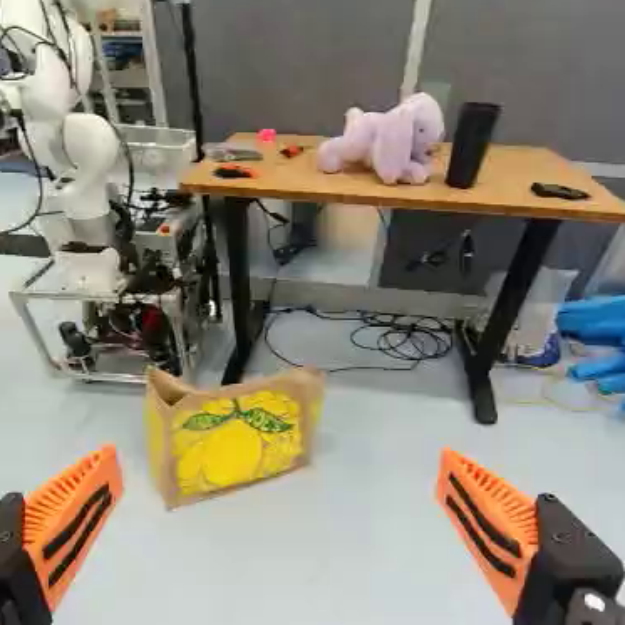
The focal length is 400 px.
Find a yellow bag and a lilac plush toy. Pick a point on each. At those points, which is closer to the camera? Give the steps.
Yellow bag: pixel (220, 439), depth ≈ 107.8 cm
Lilac plush toy: pixel (391, 143), depth ≈ 93.6 cm
Comparison: 93.6 < 107.8
Answer: lilac plush toy
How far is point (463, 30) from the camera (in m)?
1.176
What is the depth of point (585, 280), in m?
1.570
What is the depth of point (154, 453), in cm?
108.1
